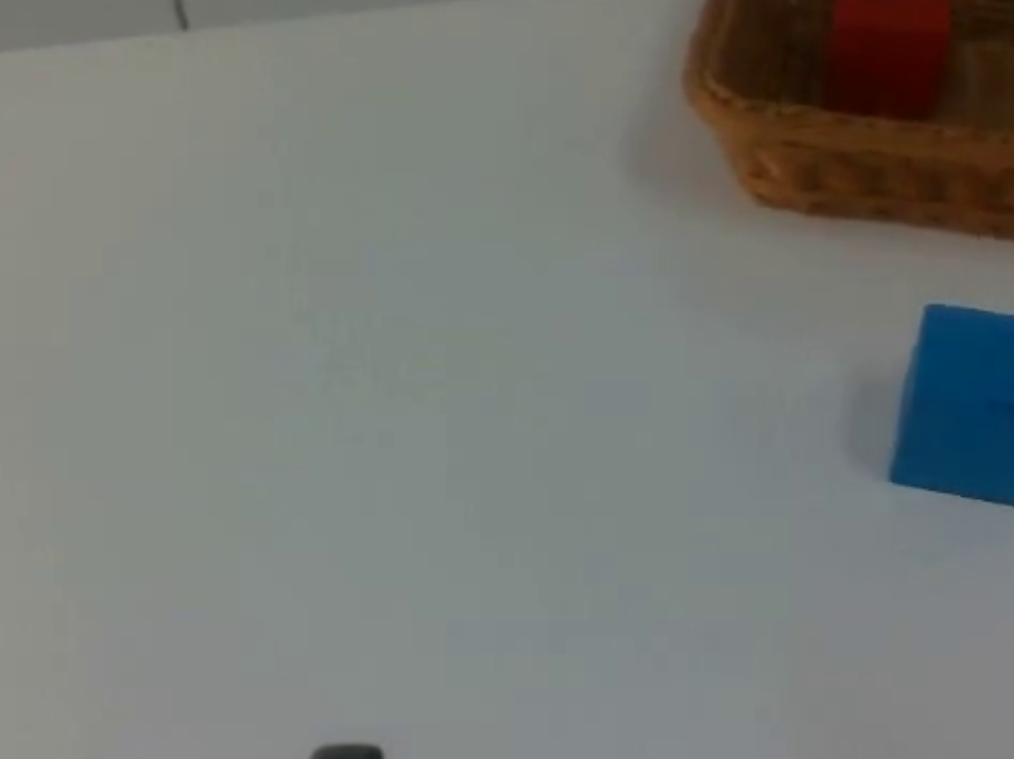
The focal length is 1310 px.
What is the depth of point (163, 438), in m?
0.536
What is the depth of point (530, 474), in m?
0.509
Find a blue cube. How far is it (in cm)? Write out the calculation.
Position in the image: (980, 404)
Opposite edges: (967, 496), (1001, 314)
Apparent size = sqrt((1001 - 967)^2 + (496 - 314)^2) = 185 px
Real size: about 6.6 cm
Distance = focal length * real size / apparent size = 1310 * 6.6 / 185 = 46.7 cm
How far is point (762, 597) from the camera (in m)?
0.465
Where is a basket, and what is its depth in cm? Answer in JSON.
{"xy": [841, 159], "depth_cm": 54.7}
